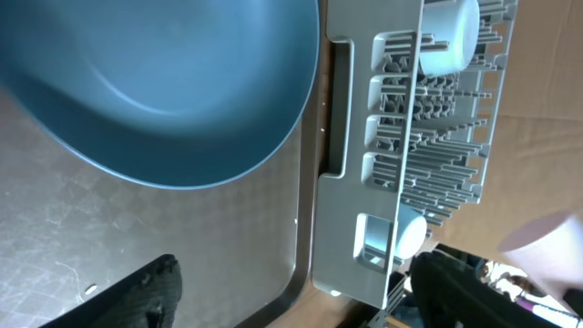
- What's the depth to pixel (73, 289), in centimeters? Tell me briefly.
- The camera is separated from pixel (73, 289) by 18.6 cm.
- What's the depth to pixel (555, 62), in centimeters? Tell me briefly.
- The camera is separated from pixel (555, 62) by 67.9 cm.
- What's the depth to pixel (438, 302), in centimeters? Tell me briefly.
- The camera is separated from pixel (438, 302) by 7.3 cm.
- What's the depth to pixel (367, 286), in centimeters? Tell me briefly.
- The camera is separated from pixel (367, 286) by 34.1 cm.
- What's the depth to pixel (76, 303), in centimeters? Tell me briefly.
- The camera is separated from pixel (76, 303) by 19.0 cm.
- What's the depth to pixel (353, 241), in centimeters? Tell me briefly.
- The camera is separated from pixel (353, 241) by 34.5 cm.
